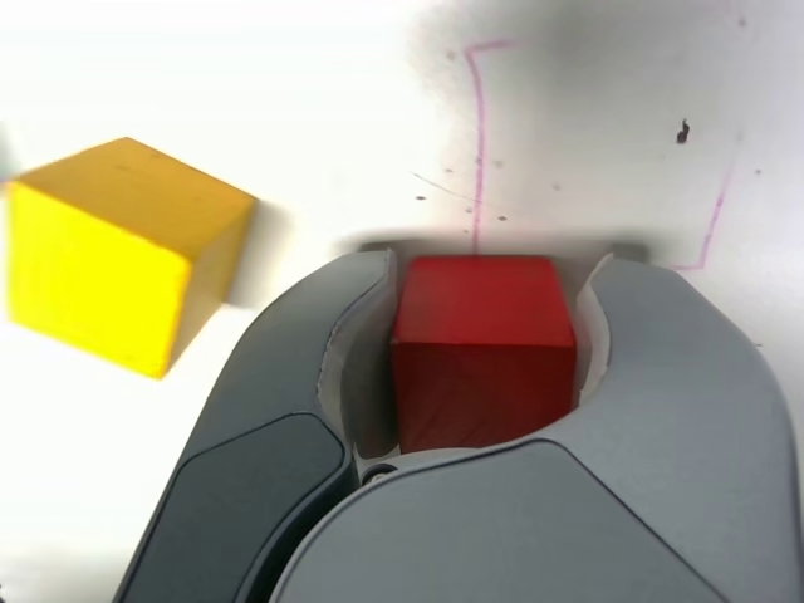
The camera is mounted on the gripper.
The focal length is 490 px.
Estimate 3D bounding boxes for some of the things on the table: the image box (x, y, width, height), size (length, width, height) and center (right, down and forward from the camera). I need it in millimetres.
- yellow cube: [9, 138, 246, 239]; [41, 39, 42]; [-67, -14, 128] mm

